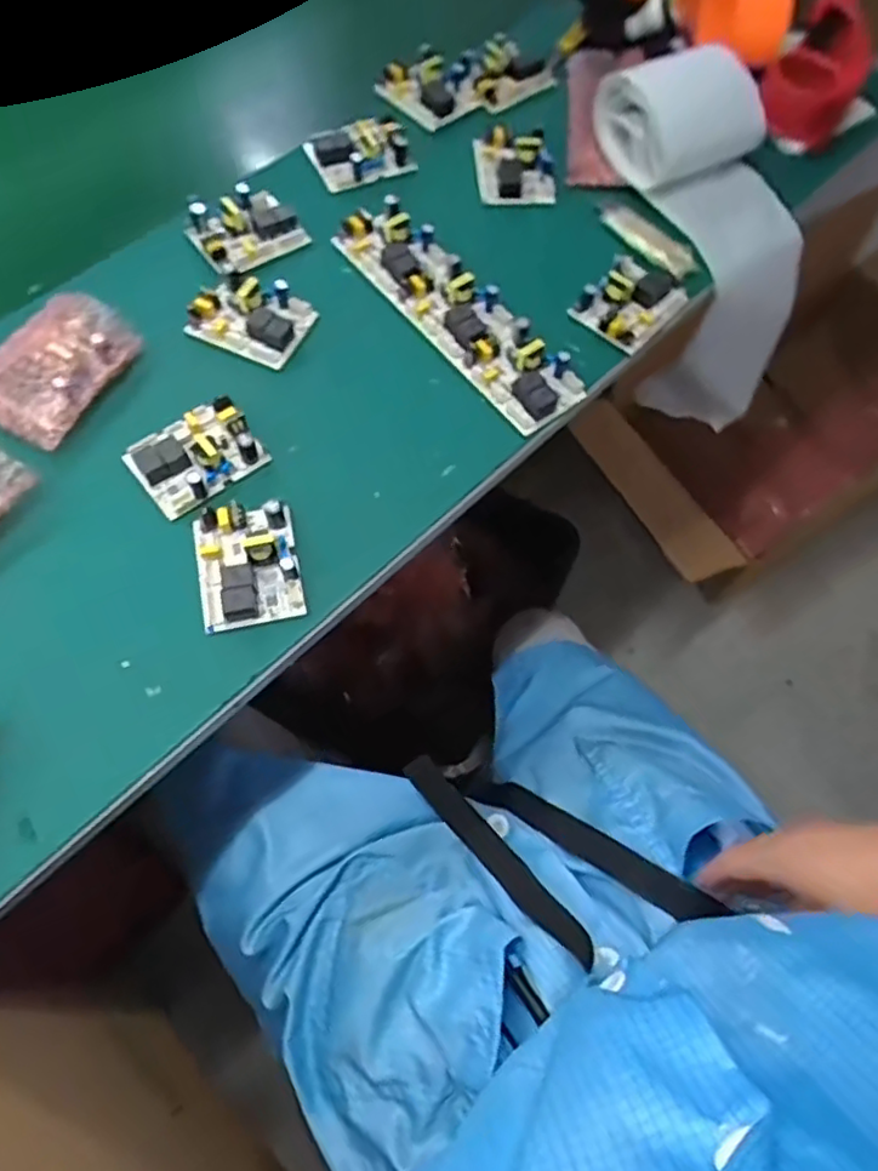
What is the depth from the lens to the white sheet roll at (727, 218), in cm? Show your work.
Opposite edges: (677, 52), (737, 420)
Actual size across the line of sight ≈ 36.6 cm
Size in pixels = √((737 - 677)² + (420 - 52)²) = 373 px
Focal length ≈ 730 px
Depth = focal length · actual size / size in pixels = 730 · 36.6 / 373 = 71.6 cm
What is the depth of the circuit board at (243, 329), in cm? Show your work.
Opposite edges: (198, 293), (307, 337)
Actual size across the line of sight ≈ 8.8 cm
Size in pixels = √((307 - 198)² + (337 - 293)²) = 118 px
Depth = focal length · actual size / size in pixels = 730 · 8.8 / 118 = 54.4 cm
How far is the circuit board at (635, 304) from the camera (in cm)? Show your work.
Opposite edges: (662, 269), (598, 336)
Actual size across the line of sight ≈ 7.3 cm
Size in pixels = √((662 - 598)² + (336 - 269)²) = 93 px
Depth = focal length · actual size / size in pixels = 730 · 7.3 / 93 = 57.3 cm
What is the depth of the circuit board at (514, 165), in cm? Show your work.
Opposite edges: (474, 164), (553, 164)
Actual size across the line of sight ≈ 7.0 cm
Size in pixels = 553 - 474 = 79 px
Depth = focal length · actual size / size in pixels = 730 · 7.0 / 79 = 64.7 cm
